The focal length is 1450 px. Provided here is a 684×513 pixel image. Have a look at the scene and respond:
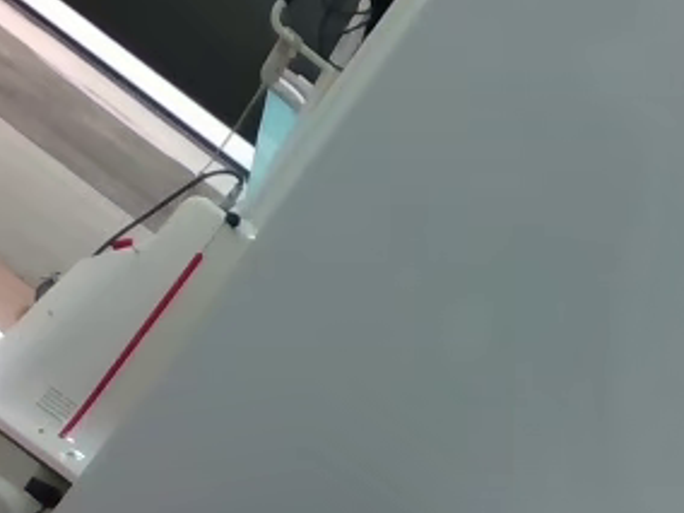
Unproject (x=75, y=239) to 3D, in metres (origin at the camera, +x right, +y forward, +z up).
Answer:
(-0.551, 3.127, 0.033)

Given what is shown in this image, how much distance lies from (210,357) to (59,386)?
106.7cm

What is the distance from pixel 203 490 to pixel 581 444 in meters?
0.202

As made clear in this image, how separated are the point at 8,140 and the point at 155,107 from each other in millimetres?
1187

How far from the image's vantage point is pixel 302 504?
768 mm

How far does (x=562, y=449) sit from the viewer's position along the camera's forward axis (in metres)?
0.741

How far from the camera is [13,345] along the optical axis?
1848 mm

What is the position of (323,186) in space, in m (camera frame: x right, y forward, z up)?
(-0.009, 0.763, 0.036)

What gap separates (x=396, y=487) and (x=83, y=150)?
307.3 centimetres

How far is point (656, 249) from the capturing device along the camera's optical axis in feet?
2.393

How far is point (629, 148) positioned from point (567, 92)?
4.2 cm

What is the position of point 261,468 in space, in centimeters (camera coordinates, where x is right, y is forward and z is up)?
(-4.3, 77.2, -11.2)

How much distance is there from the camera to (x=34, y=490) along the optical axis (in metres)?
1.742

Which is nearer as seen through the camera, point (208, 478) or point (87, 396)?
point (208, 478)

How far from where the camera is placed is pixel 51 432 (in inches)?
69.98

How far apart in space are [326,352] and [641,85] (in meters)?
0.213

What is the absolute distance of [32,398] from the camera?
5.929 feet

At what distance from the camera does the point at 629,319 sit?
73.3 centimetres

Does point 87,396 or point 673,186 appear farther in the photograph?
point 87,396

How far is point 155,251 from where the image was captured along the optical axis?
179.6 cm
